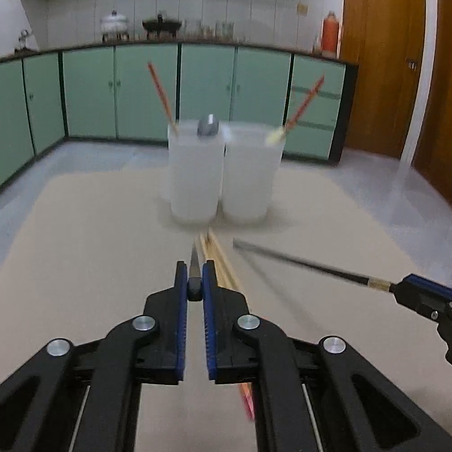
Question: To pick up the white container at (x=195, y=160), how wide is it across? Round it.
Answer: About 7 cm.

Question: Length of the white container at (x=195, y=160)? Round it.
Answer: About 15 cm.

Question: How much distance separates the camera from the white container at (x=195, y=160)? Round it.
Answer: About 33 cm.

